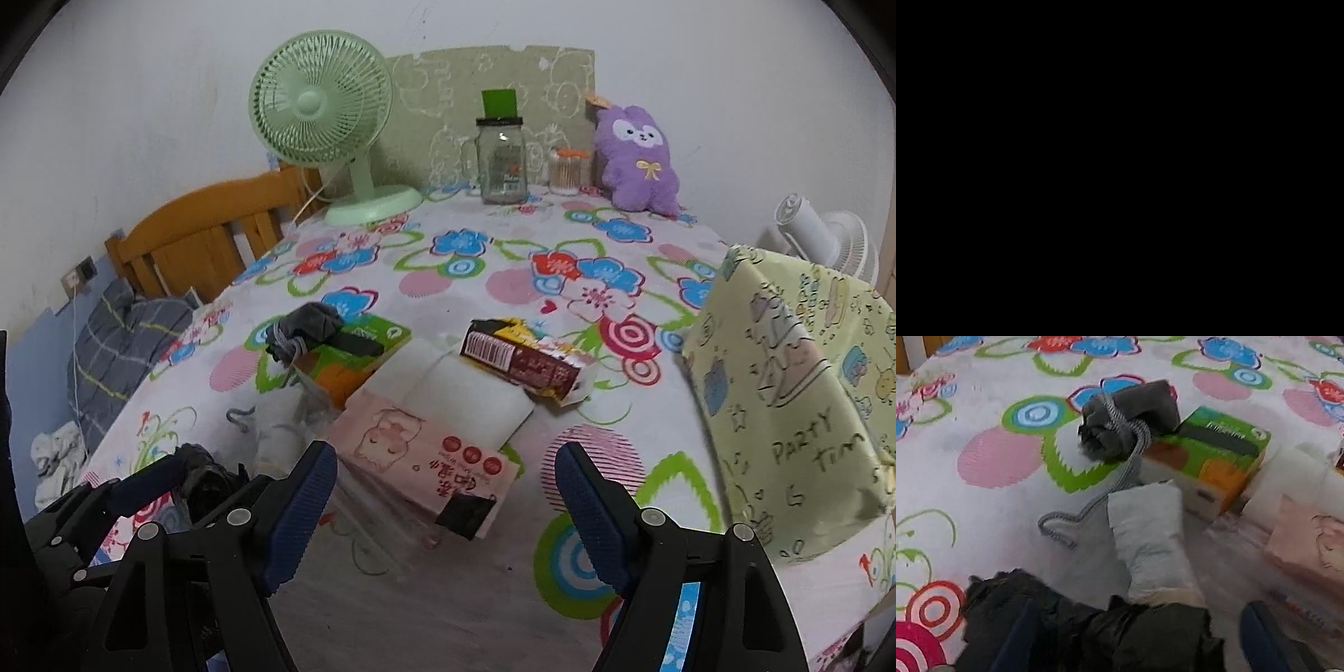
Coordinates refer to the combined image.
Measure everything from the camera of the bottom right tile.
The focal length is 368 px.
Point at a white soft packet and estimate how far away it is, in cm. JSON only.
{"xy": [1150, 543], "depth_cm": 15.9}
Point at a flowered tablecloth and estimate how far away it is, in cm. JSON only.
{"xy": [989, 460], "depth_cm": 21.4}
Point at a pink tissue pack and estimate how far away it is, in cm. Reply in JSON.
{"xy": [1316, 561], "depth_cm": 14.1}
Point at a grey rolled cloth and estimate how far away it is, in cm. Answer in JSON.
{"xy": [1126, 424], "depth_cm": 19.7}
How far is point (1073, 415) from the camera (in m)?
0.253
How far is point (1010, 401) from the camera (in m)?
0.263
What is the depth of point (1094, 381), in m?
0.290
